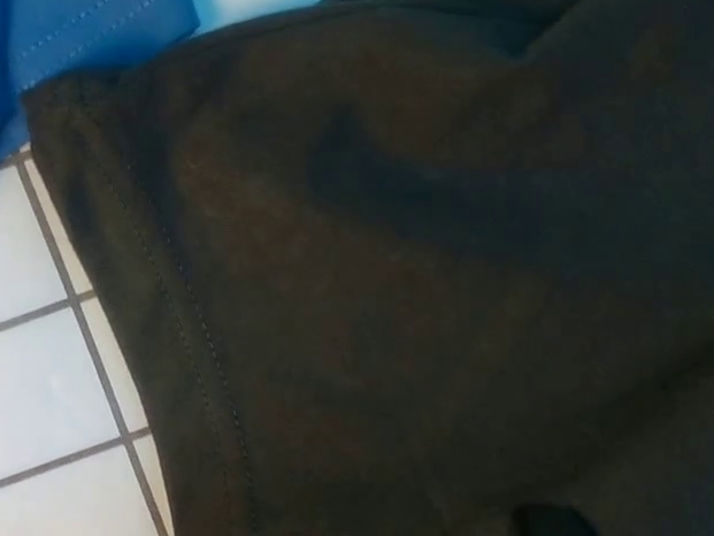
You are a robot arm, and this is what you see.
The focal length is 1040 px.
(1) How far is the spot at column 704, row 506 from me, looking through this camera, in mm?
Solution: about 270 millimeters
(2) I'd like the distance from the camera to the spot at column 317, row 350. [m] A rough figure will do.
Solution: about 0.27 meters
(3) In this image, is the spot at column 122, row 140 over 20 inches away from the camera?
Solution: no
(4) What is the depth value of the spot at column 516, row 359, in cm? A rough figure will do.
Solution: about 27 centimeters
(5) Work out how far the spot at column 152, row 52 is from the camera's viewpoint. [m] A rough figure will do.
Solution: about 0.26 meters
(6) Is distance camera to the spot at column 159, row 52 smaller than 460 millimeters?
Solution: yes
